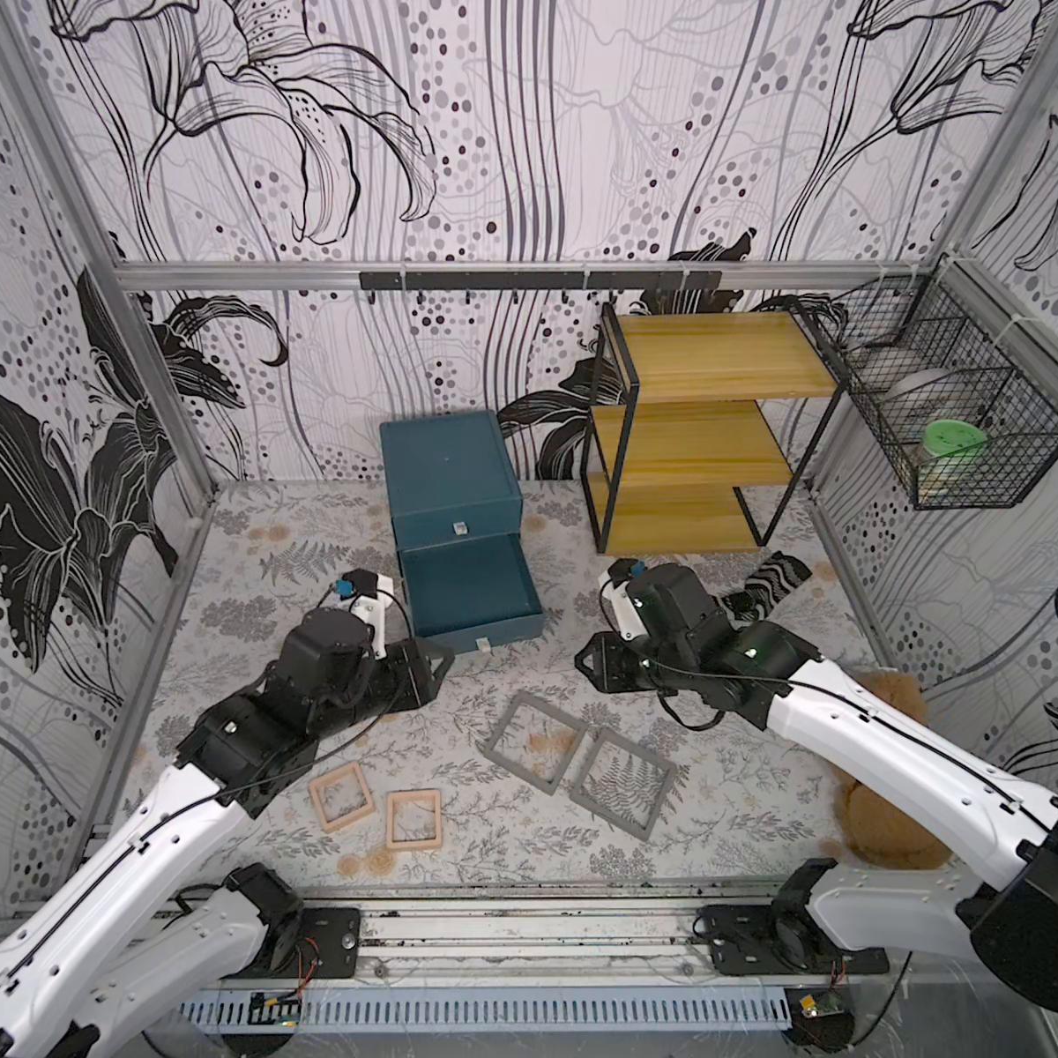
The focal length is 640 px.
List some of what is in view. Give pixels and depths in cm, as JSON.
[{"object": "teal drawer cabinet", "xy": [430, 462], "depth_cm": 96.6}, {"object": "wooden metal shelf rack", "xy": [678, 423], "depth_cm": 107.5}, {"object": "grey slotted cable duct", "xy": [682, 1009], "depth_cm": 71.1}, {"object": "green lid in basket", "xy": [941, 437], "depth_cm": 80.5}, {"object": "black wire basket", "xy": [956, 402], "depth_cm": 91.1}, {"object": "black white striped sock", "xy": [778, 572], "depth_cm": 107.1}]
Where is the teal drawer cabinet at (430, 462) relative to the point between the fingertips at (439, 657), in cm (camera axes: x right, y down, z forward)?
-2.8, -24.9, 24.1
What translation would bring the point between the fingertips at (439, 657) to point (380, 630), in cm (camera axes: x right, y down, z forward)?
-5.3, -4.1, -8.4
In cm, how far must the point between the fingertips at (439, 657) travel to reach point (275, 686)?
22.6
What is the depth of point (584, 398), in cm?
112.7
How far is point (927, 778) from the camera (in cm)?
44.8
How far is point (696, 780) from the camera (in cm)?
87.7
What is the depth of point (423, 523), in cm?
92.0
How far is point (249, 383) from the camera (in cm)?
110.5
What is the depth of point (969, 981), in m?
0.721
